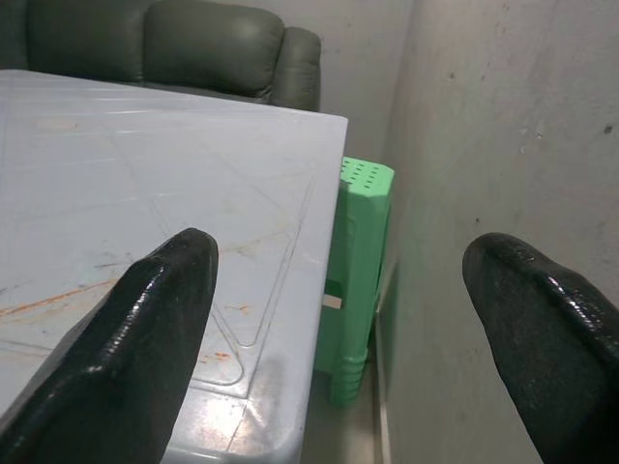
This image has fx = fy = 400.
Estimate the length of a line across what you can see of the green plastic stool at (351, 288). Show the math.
True size ≈ 65.5 cm
Endpoints: (335, 405), (370, 161)
Apparent size = sqrt((370 - 335)^2 + (405 - 161)^2) = 246 px
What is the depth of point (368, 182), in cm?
94.4
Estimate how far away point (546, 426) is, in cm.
7.2
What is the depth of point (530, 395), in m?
0.076
